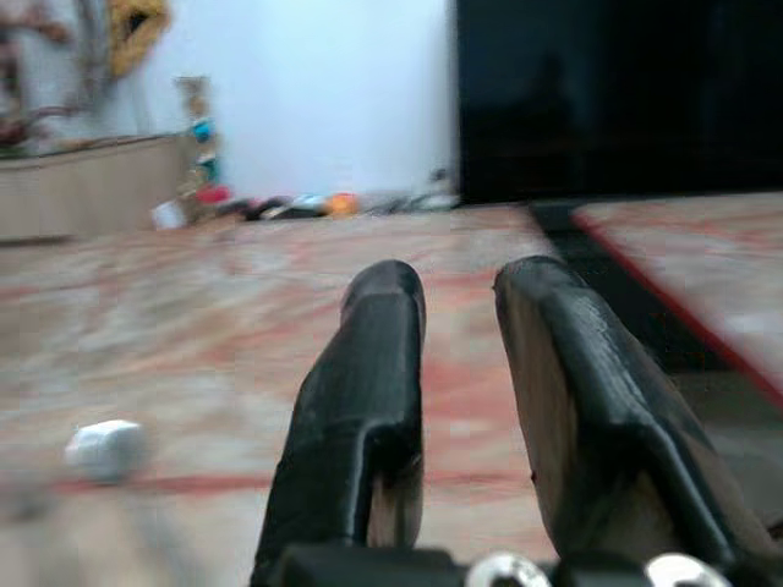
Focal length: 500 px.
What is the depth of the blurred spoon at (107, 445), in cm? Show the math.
True size ≈ 3.6 cm
Endpoints: (107, 421), (107, 483)
Apparent size = 483 - 421 = 62 px
Depth = focal length × true size / apparent size = 500 × 3.6 / 62 = 29.0 cm
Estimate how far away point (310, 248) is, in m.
0.802
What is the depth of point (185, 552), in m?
0.238
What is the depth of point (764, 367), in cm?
37.1
